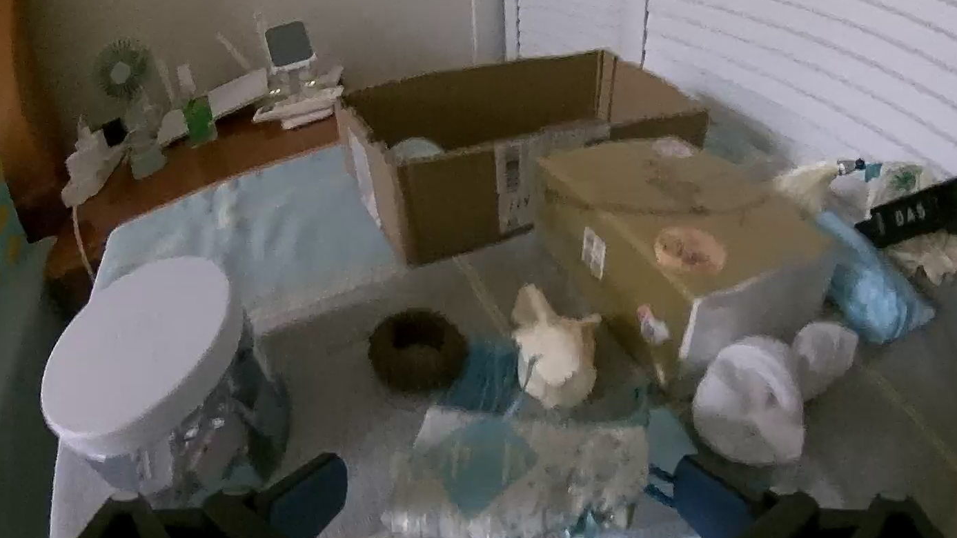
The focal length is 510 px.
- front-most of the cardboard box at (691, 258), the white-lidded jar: the white-lidded jar
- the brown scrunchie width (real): 4.5cm
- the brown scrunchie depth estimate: 23.3cm
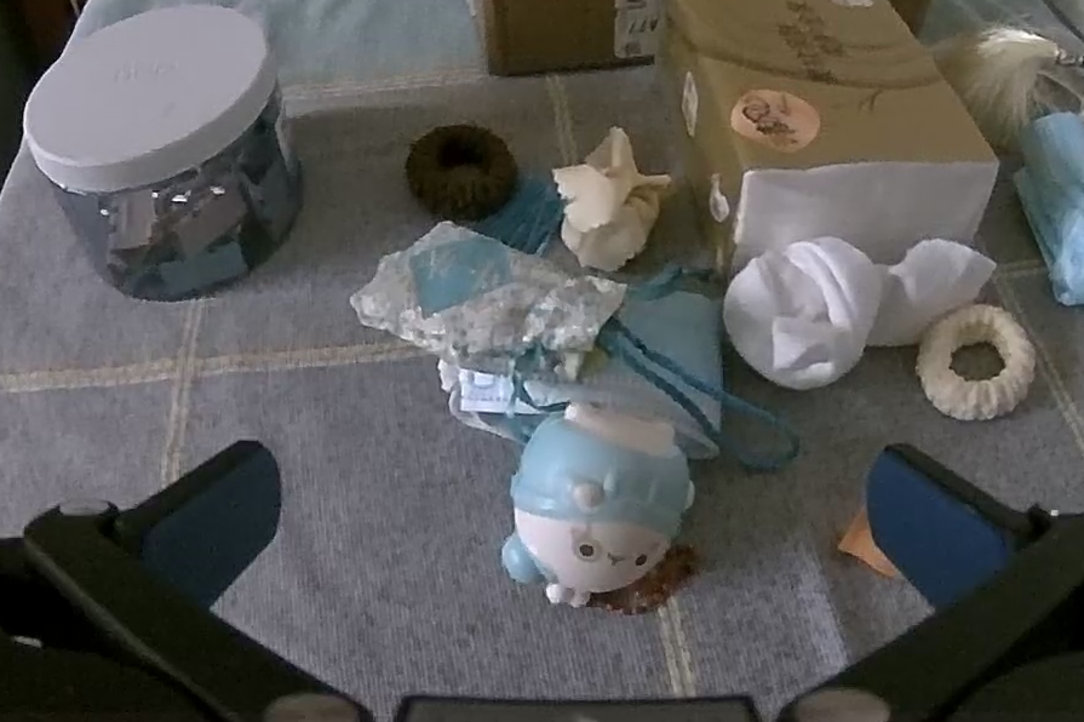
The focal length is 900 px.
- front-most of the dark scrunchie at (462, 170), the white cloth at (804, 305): the white cloth
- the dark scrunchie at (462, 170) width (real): 4.1cm
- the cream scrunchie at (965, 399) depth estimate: 27.2cm
